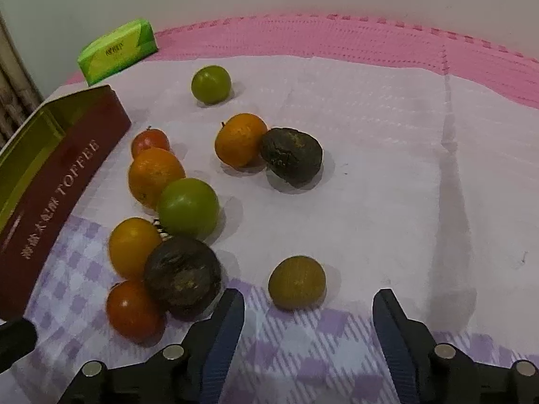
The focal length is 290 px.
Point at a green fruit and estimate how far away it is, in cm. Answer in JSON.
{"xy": [186, 206], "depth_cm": 14.1}
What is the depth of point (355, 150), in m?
0.190
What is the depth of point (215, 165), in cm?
19.5
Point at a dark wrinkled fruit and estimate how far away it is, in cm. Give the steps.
Location: (291, 153)
Opposite edges: (263, 136), (318, 171)
Size in pixels = sqrt((318 - 263)^2 + (171 - 136)^2) = 65 px
Physical size: about 3.8 cm
Depth = focal length * physical size / size in pixels = 290 * 3.8 / 65 = 17.0 cm
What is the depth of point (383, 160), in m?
0.183
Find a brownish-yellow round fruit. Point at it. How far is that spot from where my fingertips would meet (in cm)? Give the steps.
Where the fingertips would meet: at (310, 299), depth: about 12.9 cm
Brownish-yellow round fruit: at (297, 281), depth: about 12.3 cm
Ahead = object depth - fingertip depth = 12.3 - 12.9 = -0.6 cm
Right of the fingertips: about -0.5 cm
Down from the fingertips: about -1.0 cm
Straight-line distance = sqrt(ahead^2 + right^2 + down^2) = sqrt((-0.6)^2 + (-0.5)^2 + (-1.0)^2) = 1.3 cm
